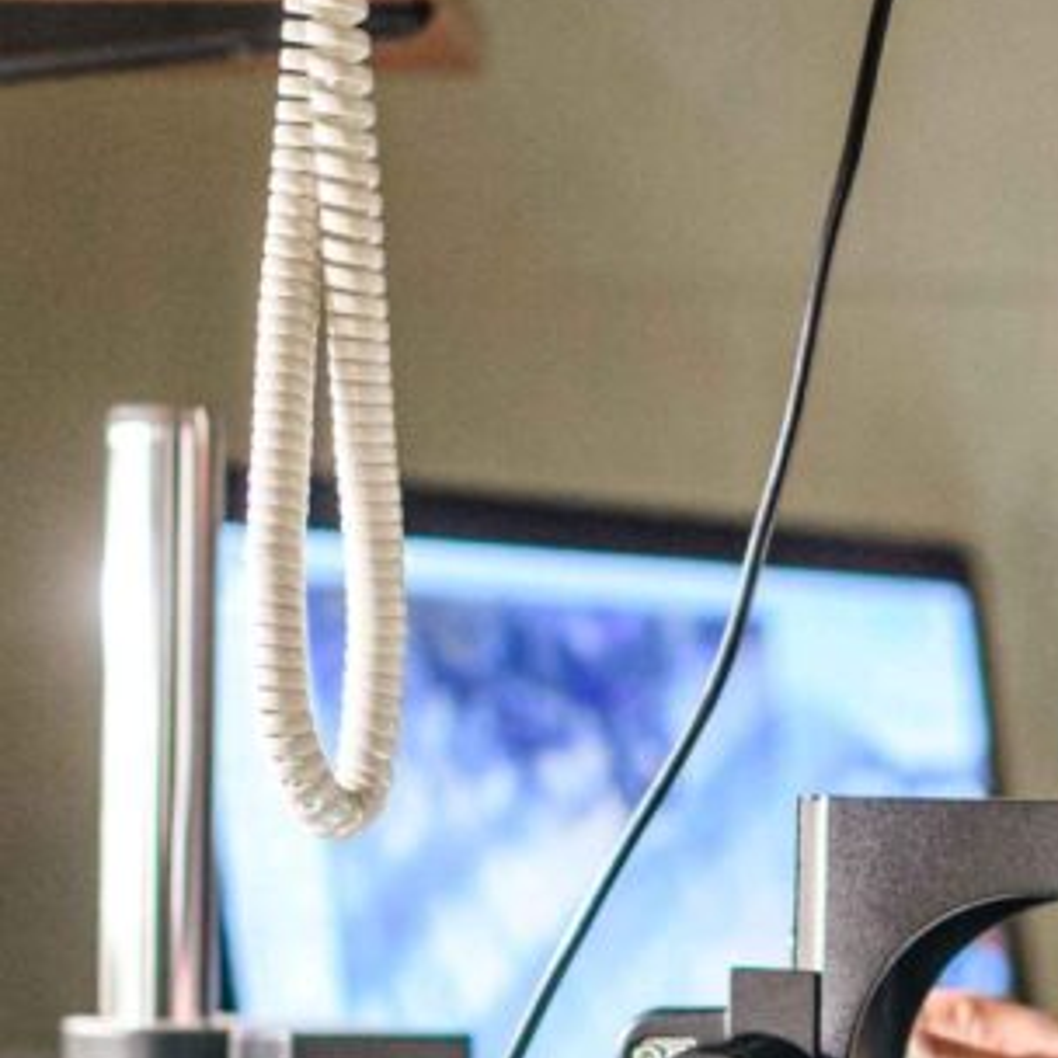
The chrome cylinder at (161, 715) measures 3 centimeters across.
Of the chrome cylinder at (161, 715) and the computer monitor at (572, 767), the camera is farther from the computer monitor.
